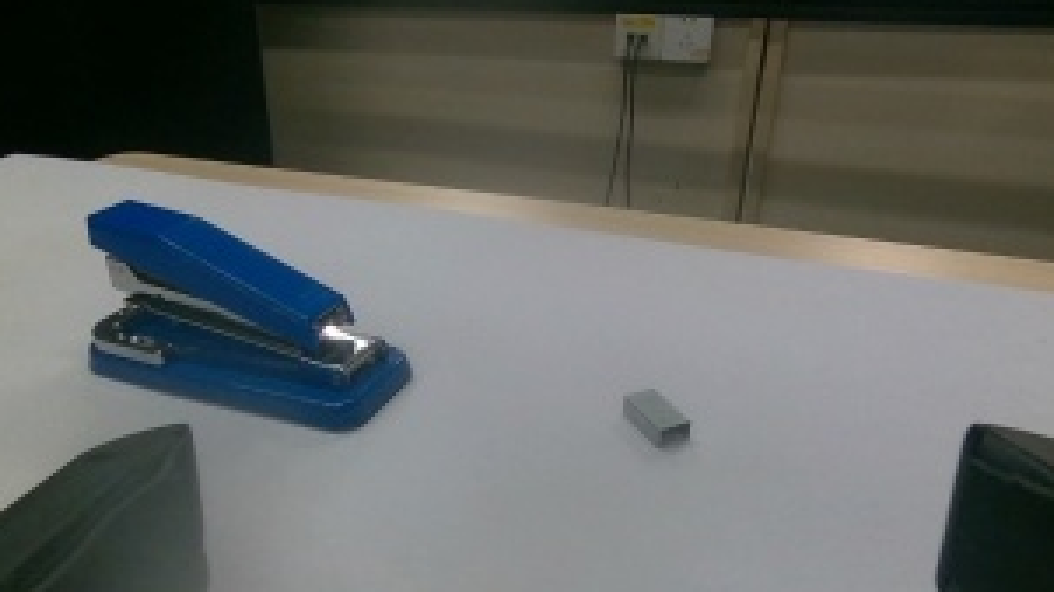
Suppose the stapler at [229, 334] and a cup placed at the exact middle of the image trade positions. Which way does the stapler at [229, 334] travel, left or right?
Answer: right
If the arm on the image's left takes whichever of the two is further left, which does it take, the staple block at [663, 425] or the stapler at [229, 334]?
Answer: the stapler
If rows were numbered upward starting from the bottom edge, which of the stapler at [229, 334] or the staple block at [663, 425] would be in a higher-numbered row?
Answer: the stapler
